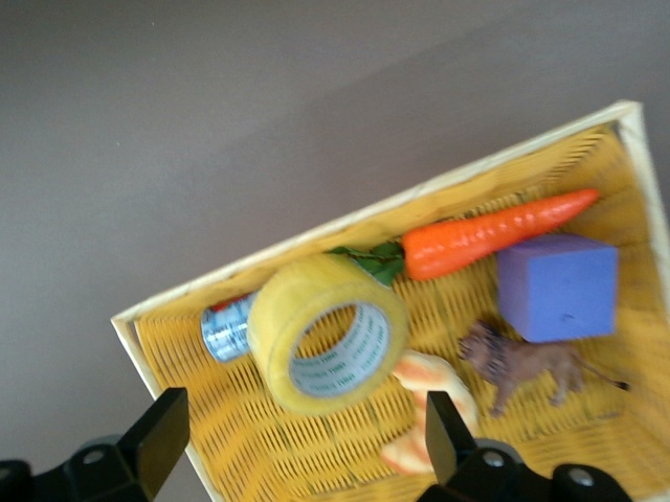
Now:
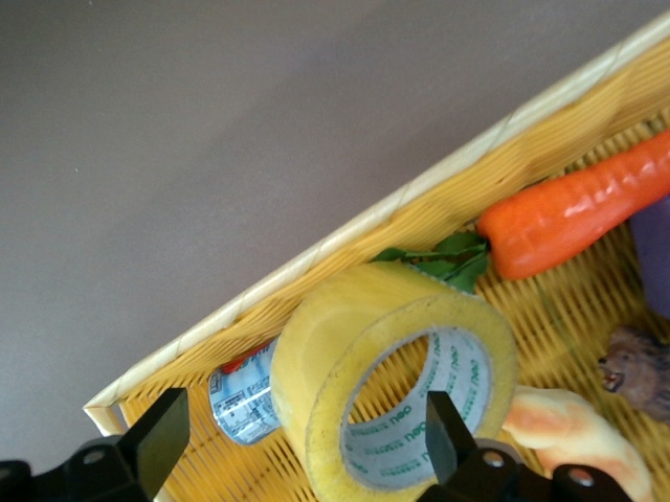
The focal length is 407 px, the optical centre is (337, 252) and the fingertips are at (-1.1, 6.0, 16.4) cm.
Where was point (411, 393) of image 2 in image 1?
[339, 344]
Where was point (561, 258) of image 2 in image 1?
[445, 272]
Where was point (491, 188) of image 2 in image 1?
[412, 219]
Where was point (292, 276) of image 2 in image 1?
[274, 255]
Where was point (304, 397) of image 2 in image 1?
[270, 332]
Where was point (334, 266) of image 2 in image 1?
[303, 252]
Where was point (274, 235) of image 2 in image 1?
[262, 221]
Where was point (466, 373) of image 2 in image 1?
[375, 335]
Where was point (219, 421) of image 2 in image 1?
[206, 343]
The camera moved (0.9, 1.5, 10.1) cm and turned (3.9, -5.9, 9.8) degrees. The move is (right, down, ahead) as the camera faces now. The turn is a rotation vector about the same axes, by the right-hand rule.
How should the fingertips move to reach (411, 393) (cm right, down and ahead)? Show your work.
Same point in image 1: (339, 344)
Lens distortion: small
Corrected for the turn = (339, 344) rotated by (-3.9, 5.9, -9.8) degrees = (400, 369)
Shift in y = 369 − 393 = -24 px
Pixels from centre = 369 − 252 = 117 px
Depth = (focal length × move down − pixels from centre × move ahead) ÷ shift = (407 × 1.5 − 117 × 10.1) ÷ (-24) = (610.5 − 1181.7) ÷ (-24) = -571.2 ÷ (-24) = 23.8 cm
Right of the camera = (x − centre x) × depth ÷ focal length = (411 − 337) × 23.8 ÷ 407 = 4.3 cm
Down from the camera = (y − centre y) × depth ÷ focal length = (393 − 252) × 23.8 ÷ 407 = 8.2 cm
Offset = (right, down, depth) − fingertips = (4.3, 8.2, 23.8) − (-1.1, 6.0, 16.4) = (5.4, 2.2, 7.4) cm
Would closing now pinch that exact spot? no
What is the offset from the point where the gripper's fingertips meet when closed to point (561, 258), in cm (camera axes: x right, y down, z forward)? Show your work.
Same point in image 1: (445, 272)
Lens distortion: small
Corrected for the turn = (445, 272) rotated by (-3.9, 5.9, -9.8) degrees = (496, 278)
Shift in x = 496 − 561 = -65 px
Pixels from centre = 496 − 337 = 159 px
Depth = (focal length × move right − pixels from centre × move ahead) ÷ shift = (407 × 0.9 − 159 × 10.1) ÷ (-65) = (366.3 − 1605.9) ÷ (-65) = -1239.6 ÷ (-65) = 19.1 cm
Right of the camera = (x − centre x) × depth ÷ focal length = (561 − 337) × 19.1 ÷ 407 = 10.5 cm
Down from the camera = (y − centre y) × depth ÷ focal length = (258 − 252) × 19.1 ÷ 407 = 0.3 cm
Offset = (right, down, depth) − fingertips = (10.5, 0.3, 19.1) − (-1.1, 6.0, 16.4) = (11.6, -5.7, 2.7) cm
Would closing now pinch that exact spot? no
